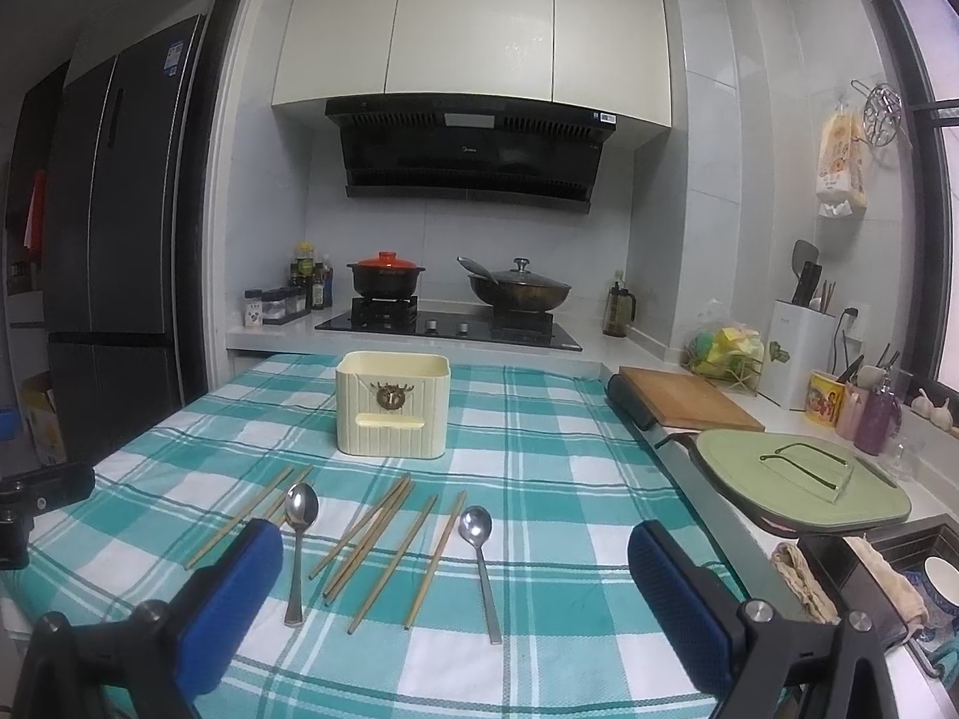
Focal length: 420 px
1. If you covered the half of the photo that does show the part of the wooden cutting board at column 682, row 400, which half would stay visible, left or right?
Left.
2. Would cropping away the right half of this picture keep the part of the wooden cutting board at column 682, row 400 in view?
No.
